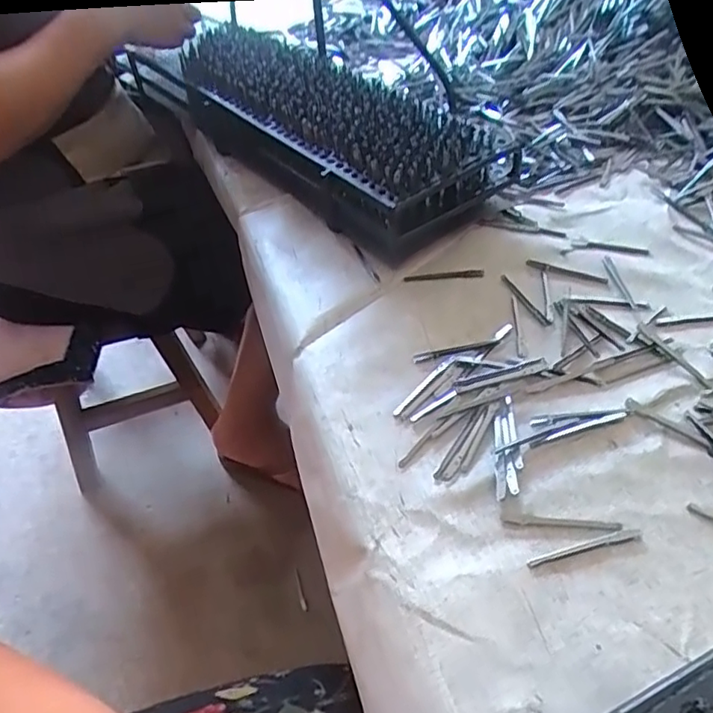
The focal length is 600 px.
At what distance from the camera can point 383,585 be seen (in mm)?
329

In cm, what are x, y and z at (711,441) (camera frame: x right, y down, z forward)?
(22.5, 5.4, 37.9)

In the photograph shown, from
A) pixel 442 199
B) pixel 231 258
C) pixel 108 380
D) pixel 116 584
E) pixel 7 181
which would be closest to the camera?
pixel 442 199

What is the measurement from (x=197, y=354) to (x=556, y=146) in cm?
77.3

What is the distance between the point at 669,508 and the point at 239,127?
51.2 cm

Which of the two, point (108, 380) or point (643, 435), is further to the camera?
point (108, 380)

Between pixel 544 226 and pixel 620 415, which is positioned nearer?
pixel 620 415

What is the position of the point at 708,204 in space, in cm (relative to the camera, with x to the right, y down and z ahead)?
(33.0, -14.3, 56.0)

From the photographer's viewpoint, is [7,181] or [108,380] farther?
[108,380]

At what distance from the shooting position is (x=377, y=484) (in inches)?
14.77

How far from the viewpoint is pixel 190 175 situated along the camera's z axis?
63.9 centimetres

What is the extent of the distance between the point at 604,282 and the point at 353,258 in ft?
0.697

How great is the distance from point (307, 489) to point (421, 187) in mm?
257

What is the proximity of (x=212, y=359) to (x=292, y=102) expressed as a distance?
0.676 m

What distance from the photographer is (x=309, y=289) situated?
49.5 centimetres

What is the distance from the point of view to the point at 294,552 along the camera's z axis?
0.880 metres

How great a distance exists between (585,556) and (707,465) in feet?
0.337

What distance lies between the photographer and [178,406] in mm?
1060

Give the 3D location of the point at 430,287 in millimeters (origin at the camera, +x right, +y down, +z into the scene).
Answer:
(62, -58, 502)

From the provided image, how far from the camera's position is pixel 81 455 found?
94.9 cm

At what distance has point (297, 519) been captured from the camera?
886 millimetres

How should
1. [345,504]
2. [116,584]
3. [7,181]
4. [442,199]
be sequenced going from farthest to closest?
[116,584], [7,181], [442,199], [345,504]

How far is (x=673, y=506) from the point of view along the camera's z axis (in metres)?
0.352
